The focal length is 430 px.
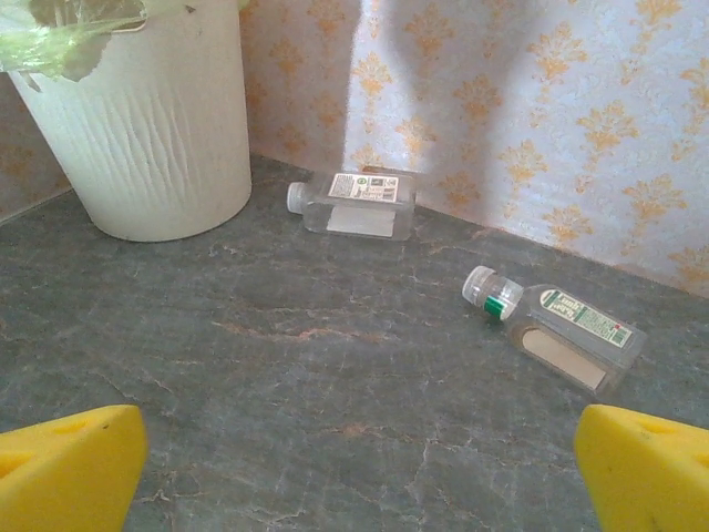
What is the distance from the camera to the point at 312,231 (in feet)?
1.849

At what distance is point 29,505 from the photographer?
0.062 m

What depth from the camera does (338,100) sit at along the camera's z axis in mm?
607

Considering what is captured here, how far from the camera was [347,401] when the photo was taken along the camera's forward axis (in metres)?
0.379

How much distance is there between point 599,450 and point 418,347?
0.344 metres

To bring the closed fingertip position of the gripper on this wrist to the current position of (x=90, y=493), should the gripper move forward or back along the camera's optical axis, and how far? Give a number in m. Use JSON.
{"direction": "back", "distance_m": 0.018}

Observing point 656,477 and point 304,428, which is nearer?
point 656,477

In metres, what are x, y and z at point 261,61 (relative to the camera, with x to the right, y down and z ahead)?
(-0.144, -0.298, 0.638)

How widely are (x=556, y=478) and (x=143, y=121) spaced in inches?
19.45

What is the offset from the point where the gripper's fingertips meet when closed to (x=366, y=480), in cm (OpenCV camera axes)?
(0.5, 13.1, 23.5)

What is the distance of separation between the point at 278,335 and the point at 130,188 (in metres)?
0.240

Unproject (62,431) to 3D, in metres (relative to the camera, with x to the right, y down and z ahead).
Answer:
(-0.053, 0.030, 0.077)

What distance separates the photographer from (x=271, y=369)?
1.322 ft

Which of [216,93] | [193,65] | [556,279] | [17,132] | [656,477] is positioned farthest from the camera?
[17,132]

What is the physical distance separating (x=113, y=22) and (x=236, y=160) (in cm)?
20.6

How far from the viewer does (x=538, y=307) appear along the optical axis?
39.3 cm

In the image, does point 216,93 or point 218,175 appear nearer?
point 216,93

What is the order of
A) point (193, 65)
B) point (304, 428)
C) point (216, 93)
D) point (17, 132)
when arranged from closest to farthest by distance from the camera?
point (304, 428) → point (193, 65) → point (216, 93) → point (17, 132)

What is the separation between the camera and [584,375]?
0.405 meters

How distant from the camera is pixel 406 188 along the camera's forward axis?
0.550 metres

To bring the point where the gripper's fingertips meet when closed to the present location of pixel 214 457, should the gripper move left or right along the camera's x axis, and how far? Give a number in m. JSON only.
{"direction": "left", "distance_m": 0.114}

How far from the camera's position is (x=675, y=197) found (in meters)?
0.455

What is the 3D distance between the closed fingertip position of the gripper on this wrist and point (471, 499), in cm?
27.9

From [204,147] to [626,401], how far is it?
49.9 centimetres

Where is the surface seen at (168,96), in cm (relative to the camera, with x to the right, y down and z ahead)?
(-19.0, -16.6, 43.1)

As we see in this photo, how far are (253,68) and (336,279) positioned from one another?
37.7 centimetres
